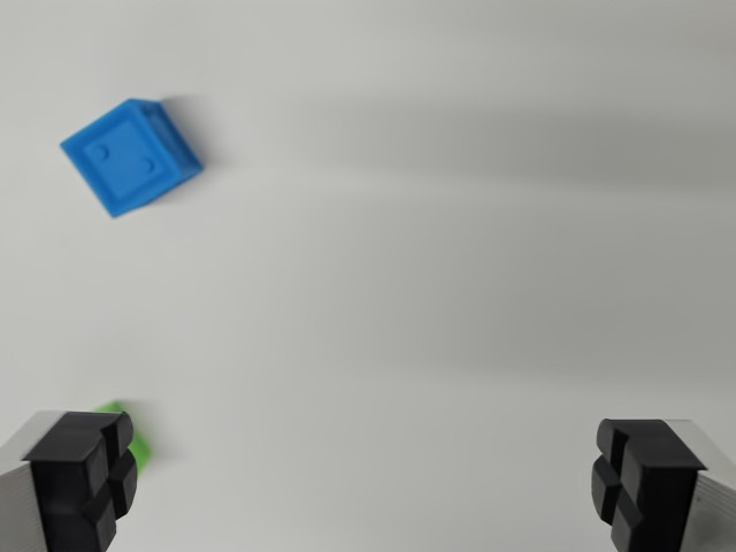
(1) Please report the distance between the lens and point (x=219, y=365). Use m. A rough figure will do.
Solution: 0.44 metres
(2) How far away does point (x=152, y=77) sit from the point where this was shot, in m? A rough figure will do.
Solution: 0.40 metres
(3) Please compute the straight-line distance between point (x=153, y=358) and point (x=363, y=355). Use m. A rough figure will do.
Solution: 0.16 metres
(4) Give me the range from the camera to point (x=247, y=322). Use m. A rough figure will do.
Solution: 0.43 metres
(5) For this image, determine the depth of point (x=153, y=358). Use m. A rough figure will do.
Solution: 0.44 metres
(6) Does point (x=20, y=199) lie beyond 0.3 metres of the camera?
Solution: Yes
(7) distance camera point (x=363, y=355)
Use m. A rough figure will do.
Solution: 0.44 metres
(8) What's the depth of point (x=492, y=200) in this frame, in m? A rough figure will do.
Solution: 0.42 metres
